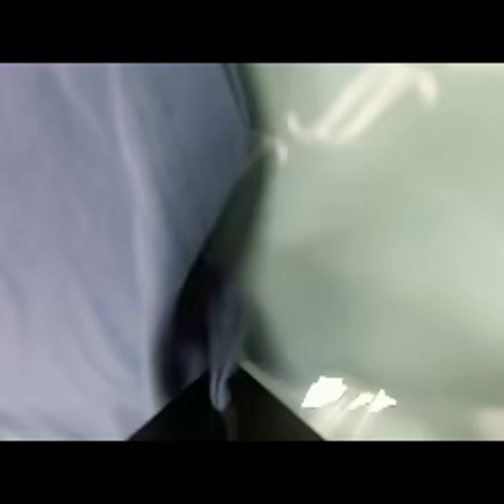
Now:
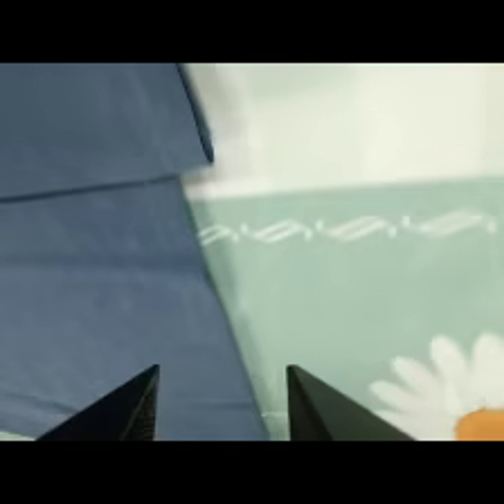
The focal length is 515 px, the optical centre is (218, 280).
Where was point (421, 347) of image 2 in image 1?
out of view
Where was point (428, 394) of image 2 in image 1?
out of view
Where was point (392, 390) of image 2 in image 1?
out of view
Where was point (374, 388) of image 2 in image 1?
out of view
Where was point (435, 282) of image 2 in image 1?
out of view
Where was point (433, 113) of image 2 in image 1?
out of view
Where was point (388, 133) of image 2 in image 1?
out of view
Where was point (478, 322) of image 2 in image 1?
out of view
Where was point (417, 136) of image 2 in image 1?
out of view
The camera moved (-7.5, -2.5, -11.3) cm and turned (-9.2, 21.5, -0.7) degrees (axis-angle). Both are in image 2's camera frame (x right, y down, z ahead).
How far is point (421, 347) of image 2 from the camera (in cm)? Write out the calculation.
In image 1: out of view, so can't triangulate
Depth ≈ 25.7 cm
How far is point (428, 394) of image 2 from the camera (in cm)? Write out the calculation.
In image 1: out of view, so can't triangulate
Depth ≈ 27.1 cm
